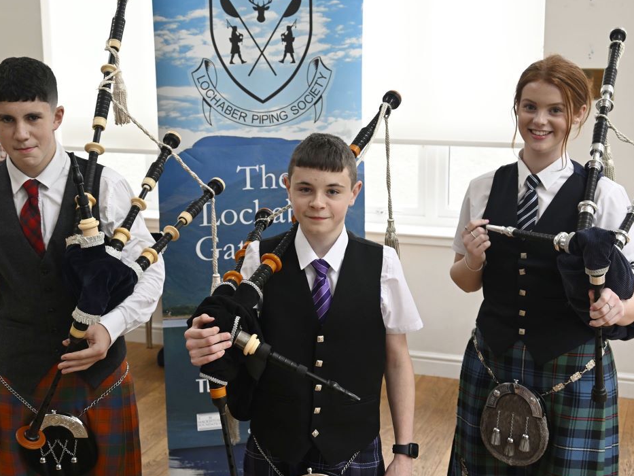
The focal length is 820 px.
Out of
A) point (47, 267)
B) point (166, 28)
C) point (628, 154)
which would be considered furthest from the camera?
point (628, 154)

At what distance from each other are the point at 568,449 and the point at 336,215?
0.80 m

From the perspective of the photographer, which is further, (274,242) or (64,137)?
(64,137)

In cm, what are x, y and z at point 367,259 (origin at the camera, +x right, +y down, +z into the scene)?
(11, 5, 174)

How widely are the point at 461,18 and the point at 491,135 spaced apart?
557 mm

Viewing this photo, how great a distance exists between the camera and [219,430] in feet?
9.63

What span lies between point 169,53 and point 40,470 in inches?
54.1

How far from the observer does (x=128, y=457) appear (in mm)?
2060

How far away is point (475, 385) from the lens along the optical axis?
2.06 m

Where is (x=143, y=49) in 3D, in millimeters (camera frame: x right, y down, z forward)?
(-882, -960, 4197)

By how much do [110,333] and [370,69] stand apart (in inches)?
95.7

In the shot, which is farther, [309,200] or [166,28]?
[166,28]

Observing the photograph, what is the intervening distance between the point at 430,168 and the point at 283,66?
1.60m

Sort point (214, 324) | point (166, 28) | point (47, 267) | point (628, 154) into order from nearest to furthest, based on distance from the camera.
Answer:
point (214, 324) → point (47, 267) → point (166, 28) → point (628, 154)

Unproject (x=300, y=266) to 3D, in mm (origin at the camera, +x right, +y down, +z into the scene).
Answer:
(-34, 58, 1701)

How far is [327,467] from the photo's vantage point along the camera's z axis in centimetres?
169

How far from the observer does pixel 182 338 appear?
2879mm

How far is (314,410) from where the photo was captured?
1658 mm

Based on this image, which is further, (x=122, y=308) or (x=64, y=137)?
(x=64, y=137)

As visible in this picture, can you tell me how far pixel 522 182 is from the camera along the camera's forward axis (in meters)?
1.99

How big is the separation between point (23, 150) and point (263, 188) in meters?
1.06

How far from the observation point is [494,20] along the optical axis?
3.75 m

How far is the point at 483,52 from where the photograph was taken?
149 inches
